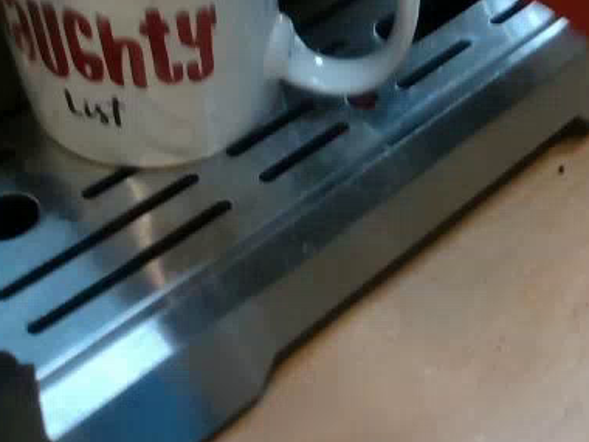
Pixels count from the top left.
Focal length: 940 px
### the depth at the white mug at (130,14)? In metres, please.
0.246 m

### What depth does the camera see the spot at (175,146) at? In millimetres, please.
286 mm

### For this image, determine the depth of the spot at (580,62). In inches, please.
13.1 in

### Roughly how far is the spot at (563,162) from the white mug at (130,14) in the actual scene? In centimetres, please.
19.2 cm

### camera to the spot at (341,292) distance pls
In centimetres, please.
29.7 cm

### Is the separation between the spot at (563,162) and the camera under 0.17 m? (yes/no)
no

